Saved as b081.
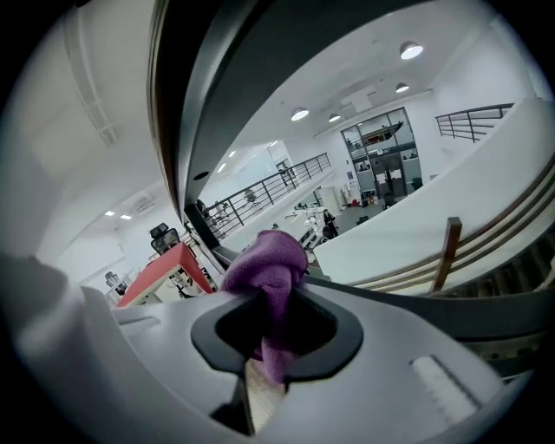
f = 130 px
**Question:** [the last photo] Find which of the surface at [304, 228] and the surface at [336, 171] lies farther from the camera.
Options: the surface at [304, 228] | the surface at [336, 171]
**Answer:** the surface at [336, 171]

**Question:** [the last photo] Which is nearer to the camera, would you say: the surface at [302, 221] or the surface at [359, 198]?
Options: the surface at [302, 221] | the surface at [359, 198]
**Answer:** the surface at [302, 221]

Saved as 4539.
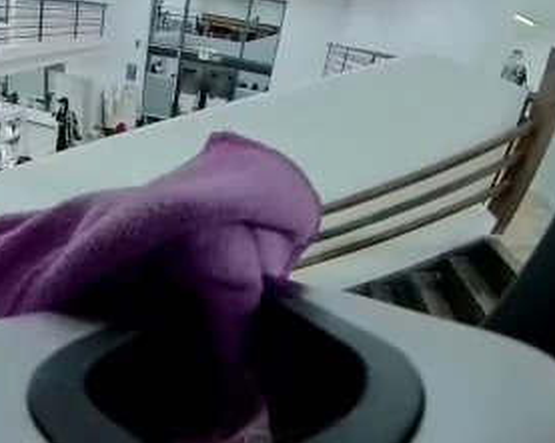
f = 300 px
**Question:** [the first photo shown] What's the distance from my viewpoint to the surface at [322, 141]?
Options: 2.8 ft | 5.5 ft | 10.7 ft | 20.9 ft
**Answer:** 20.9 ft

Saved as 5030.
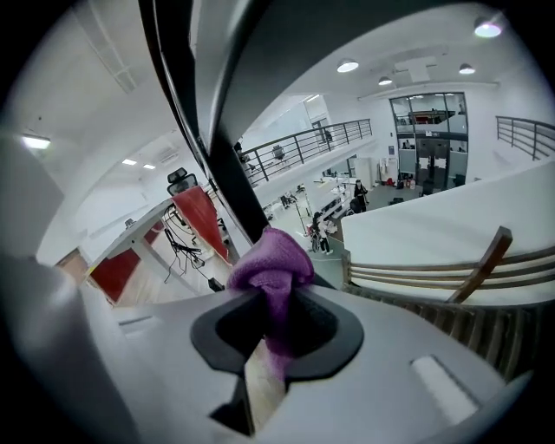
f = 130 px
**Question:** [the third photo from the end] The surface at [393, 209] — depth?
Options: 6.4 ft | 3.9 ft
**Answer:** 3.9 ft

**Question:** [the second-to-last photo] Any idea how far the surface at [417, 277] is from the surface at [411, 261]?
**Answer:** 0.4 ft

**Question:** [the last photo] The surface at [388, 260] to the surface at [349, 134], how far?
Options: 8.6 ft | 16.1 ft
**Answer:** 16.1 ft

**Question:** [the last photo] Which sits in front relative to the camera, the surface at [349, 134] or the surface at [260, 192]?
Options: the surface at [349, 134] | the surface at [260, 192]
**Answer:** the surface at [260, 192]

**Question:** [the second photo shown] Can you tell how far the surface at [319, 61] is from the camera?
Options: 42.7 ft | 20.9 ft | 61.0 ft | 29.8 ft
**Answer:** 20.9 ft

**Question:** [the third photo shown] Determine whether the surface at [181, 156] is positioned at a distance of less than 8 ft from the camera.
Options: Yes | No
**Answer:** No

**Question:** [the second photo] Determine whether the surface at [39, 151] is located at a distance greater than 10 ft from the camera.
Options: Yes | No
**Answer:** Yes

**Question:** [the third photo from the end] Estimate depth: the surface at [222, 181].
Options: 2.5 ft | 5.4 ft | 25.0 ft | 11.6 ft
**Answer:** 25.0 ft

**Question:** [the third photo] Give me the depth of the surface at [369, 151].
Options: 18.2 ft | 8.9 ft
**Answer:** 18.2 ft

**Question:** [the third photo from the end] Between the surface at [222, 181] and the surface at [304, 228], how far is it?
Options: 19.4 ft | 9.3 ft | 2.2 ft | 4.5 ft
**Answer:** 19.4 ft

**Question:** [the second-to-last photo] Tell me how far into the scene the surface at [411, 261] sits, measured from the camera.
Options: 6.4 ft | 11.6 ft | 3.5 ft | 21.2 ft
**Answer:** 6.4 ft

